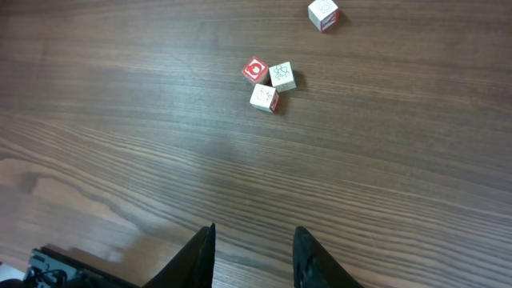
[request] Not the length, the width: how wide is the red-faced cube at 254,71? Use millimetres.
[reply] 37 millimetres
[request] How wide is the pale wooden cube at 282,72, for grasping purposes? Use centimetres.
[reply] 2.9 centimetres
